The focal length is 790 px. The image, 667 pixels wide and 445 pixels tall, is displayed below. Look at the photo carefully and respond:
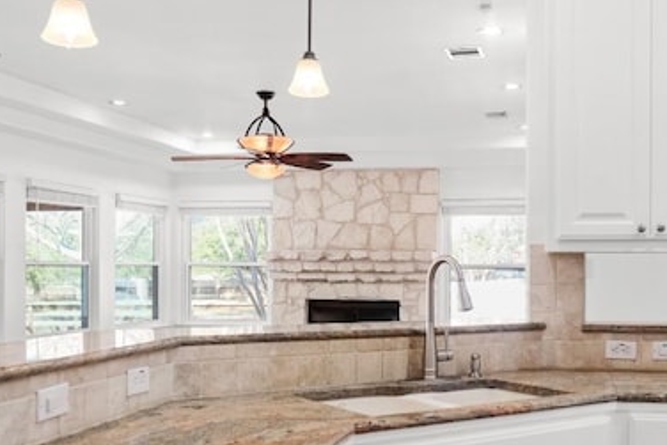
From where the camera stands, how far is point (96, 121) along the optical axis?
273 inches

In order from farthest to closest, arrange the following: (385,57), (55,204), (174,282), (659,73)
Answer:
1. (174,282)
2. (55,204)
3. (385,57)
4. (659,73)

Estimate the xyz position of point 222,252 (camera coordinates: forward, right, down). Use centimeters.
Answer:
(936, -128, 35)

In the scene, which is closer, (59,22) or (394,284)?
(59,22)

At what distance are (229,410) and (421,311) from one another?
5.83 meters

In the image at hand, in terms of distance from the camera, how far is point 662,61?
273 cm

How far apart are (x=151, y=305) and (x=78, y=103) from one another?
9.92 ft

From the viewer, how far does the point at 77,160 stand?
24.9 feet

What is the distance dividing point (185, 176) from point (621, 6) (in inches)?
281

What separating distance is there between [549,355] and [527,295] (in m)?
0.25

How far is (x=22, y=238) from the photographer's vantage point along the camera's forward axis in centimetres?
681

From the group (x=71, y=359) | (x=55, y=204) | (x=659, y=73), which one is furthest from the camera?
(x=55, y=204)

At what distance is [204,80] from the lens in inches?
235

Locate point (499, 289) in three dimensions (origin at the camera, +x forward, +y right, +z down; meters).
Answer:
(8.23, 1.75, 0.71)

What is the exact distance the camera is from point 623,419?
2.44 meters

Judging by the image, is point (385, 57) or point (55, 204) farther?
point (55, 204)

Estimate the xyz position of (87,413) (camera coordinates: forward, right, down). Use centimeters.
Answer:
(204, -61, 48)

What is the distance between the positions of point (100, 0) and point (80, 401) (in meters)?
2.85

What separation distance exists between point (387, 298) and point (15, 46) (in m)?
4.33

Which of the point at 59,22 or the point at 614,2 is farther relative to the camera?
the point at 614,2

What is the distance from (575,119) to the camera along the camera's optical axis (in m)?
2.80

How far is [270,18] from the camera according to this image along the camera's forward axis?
14.8ft

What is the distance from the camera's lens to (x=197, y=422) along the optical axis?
2.10 meters
